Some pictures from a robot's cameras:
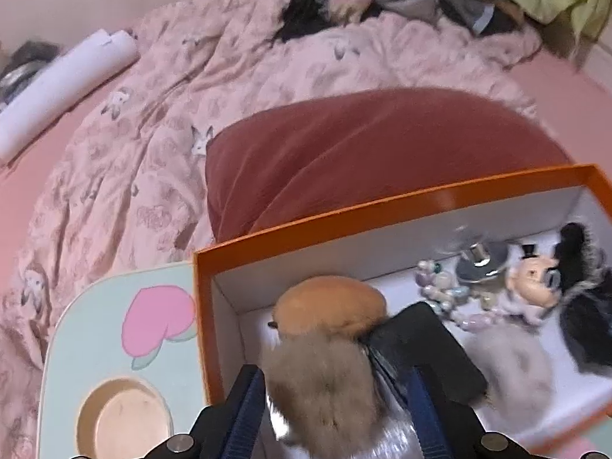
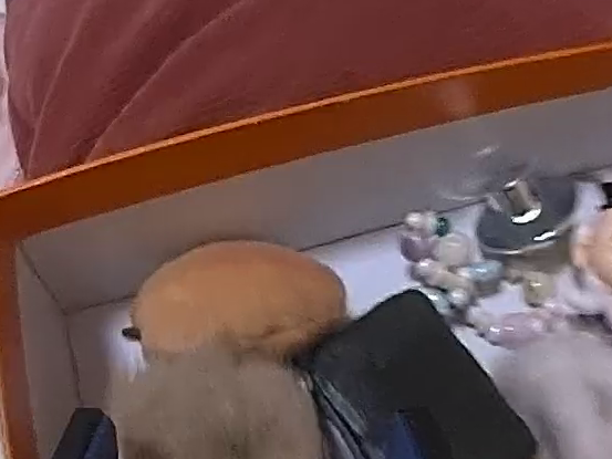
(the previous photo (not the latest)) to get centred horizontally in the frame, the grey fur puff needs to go left.
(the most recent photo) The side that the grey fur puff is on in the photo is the right.
